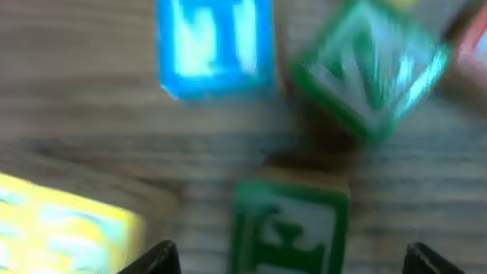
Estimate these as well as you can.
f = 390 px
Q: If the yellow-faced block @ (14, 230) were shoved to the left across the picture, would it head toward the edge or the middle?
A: the edge
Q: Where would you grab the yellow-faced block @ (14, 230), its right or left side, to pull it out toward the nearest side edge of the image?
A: left
